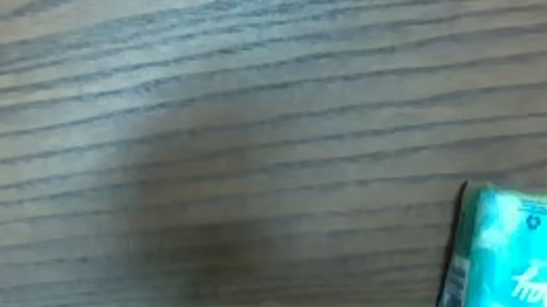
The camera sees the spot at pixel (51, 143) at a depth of 248 millimetres.
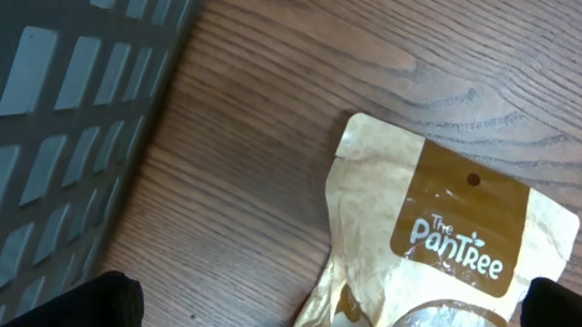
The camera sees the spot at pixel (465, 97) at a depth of 232 millimetres.
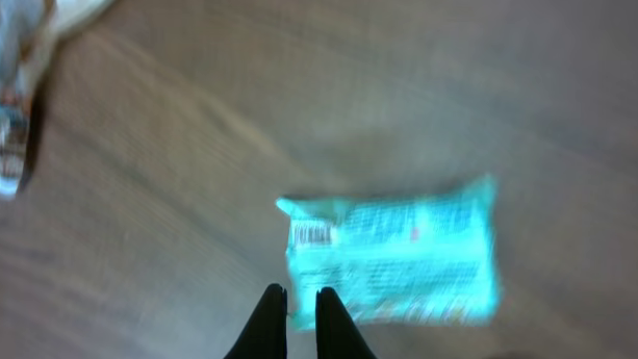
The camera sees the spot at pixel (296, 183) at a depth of 223 millimetres.
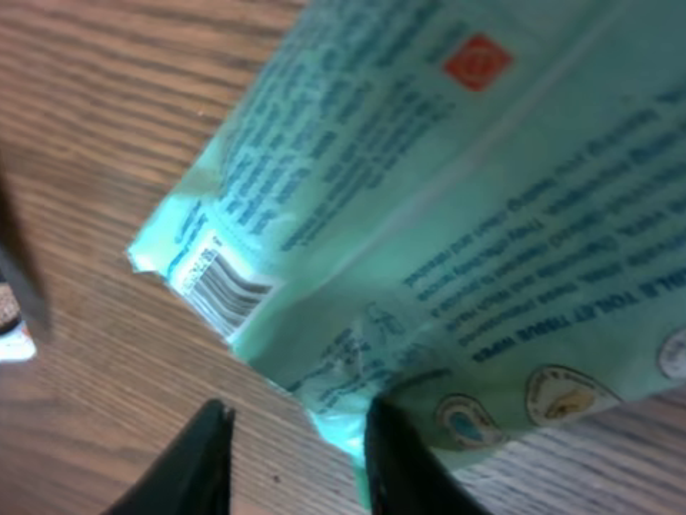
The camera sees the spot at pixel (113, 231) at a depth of 119 millimetres.
